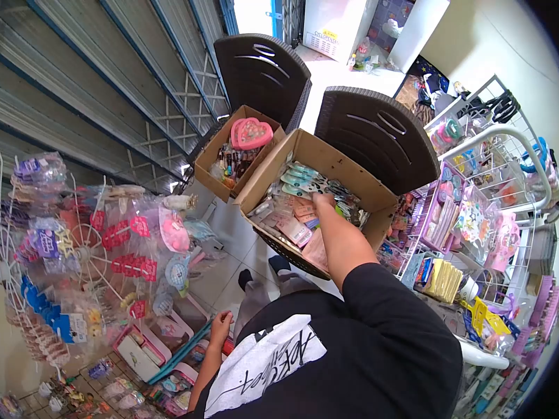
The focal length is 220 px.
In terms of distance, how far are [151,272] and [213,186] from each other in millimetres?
468

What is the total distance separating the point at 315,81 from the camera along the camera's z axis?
5.210 ft

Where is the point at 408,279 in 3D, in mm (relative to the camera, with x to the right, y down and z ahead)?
(348, 185, 481)

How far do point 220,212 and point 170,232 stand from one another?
92.9 centimetres

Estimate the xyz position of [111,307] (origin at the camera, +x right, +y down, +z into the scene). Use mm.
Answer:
(-387, 239, 351)

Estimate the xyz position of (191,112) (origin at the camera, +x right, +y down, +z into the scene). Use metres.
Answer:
(-0.489, -0.552, 1.061)

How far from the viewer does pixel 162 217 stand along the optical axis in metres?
0.46

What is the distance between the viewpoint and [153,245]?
0.40 metres

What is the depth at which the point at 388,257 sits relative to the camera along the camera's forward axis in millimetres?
884

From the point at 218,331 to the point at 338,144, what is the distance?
0.68m

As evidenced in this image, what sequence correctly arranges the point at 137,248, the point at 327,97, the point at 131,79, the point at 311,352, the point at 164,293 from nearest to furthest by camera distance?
the point at 311,352
the point at 137,248
the point at 164,293
the point at 327,97
the point at 131,79

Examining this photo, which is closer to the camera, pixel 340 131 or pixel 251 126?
pixel 340 131

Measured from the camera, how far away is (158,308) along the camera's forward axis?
42.0 cm

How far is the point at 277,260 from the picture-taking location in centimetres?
136.7

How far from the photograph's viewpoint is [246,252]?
1.37 m

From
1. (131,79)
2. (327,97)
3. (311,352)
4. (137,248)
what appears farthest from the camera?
(131,79)

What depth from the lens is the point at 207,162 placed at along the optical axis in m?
0.83

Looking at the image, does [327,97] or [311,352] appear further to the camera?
[327,97]

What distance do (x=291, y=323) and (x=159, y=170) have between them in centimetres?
106.7

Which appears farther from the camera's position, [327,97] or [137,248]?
[327,97]

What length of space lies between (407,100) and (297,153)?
59.41 inches

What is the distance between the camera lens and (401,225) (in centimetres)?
72.7

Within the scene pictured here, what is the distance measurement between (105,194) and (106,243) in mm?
115
